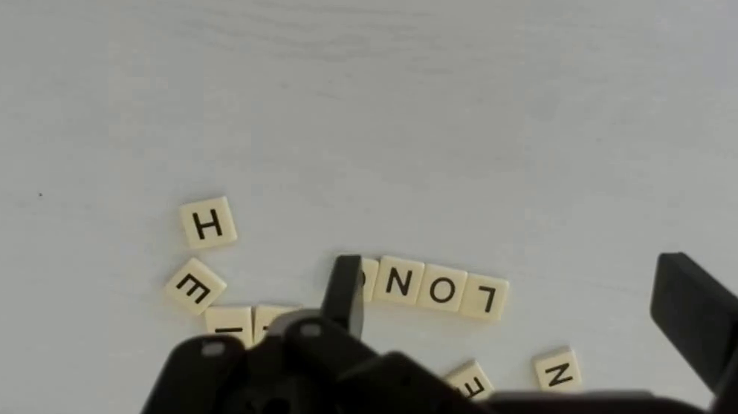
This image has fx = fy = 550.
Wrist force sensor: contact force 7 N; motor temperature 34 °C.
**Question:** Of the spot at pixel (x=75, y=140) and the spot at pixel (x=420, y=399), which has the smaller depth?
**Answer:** spot at pixel (x=420, y=399)

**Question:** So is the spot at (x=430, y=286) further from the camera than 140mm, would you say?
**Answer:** yes

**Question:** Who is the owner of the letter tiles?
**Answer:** Cannot be determined from the photo

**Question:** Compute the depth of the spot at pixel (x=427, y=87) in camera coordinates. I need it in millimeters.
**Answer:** 214

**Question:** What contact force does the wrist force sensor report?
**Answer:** The wrist force sensor reports a contact force of 7 N.

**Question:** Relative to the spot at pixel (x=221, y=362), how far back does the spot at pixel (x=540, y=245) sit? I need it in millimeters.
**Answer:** 125

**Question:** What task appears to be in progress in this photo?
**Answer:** Arranging letter tiles

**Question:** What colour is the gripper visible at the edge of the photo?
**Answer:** The gripper is black.

